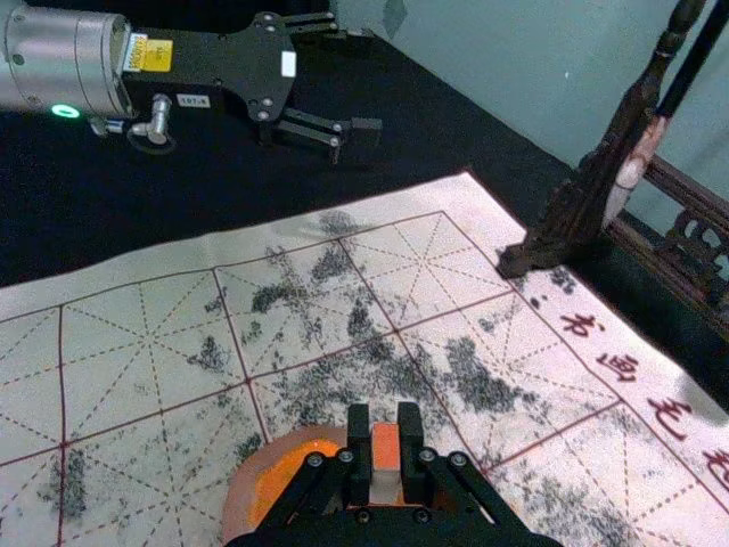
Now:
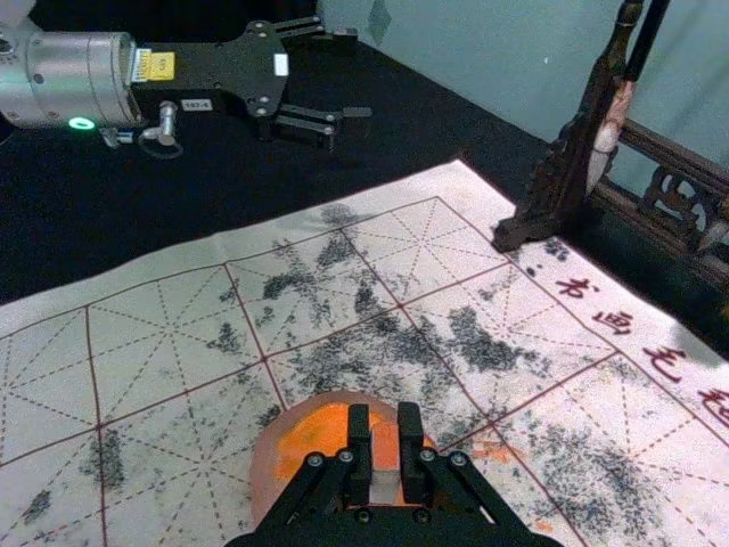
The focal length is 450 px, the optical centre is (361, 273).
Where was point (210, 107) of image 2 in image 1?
[207, 104]
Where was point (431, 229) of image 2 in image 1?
[433, 247]
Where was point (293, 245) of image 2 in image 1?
[287, 253]
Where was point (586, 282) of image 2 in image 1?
[591, 319]
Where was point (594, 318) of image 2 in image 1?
[598, 360]
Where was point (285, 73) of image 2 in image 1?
[292, 74]
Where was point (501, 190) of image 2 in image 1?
[509, 210]
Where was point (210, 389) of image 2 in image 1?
[187, 410]
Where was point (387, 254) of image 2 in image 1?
[386, 272]
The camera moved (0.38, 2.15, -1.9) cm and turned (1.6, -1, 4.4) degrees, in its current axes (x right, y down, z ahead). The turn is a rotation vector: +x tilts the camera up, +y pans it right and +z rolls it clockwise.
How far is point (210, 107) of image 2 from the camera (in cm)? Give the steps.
Match in image 1: (207, 104)
Lens distortion: small
Without the rotation = (207, 104) rotated by (-1.6, 1, -4.4) degrees = (205, 131)
Disparity in y = 131 - 107 = 24 px
Pixels from centre = 131 - 273 = -142 px
Depth = (focal length * move down - pixels from centre * move ahead) / disparity = (450 * 2.15 - (-142) * (-1.9)) / 24 = (967.5 - 269.8) / 24 = 697.7 / 24 = 29.1 cm
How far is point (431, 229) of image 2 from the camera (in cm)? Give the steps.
Match in image 1: (433, 247)
Lens distortion: small
Without the rotation = (433, 247) rotated by (-1.6, 1, -4.4) degrees = (439, 254)
Disparity in y = 254 - 229 = 25 px
Pixels from centre = 254 - 273 = -19 px
Depth = (focal length * move down - pixels from centre * move ahead) / disparity = (450 * 2.15 - (-19) * (-1.9)) / 25 = (967.5 - 36.1) / 25 = 931.4 / 25 = 37.3 cm
